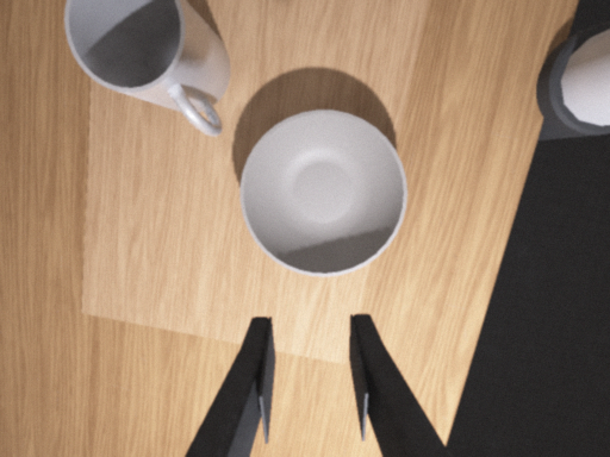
**Question:** What distance separates pixel (98, 290) from the camera in centimeters? Roughly is fine.
**Answer:** 38

**Question:** So how far away from us is the mug at (148, 49) in this picture in centimeters? Roughly is fine.
**Answer:** 32

**Question:** Tell which is farther away: pixel (350, 400) or pixel (328, 181).
**Answer:** pixel (350, 400)

**Question:** what is distance of the bowl at (323, 193) to the camera
Measure in centimeters. Roughly is fine.
**Answer:** 34

**Question:** So how far away from us is pixel (139, 205) in this picture in centimeters? Roughly is fine.
**Answer:** 36

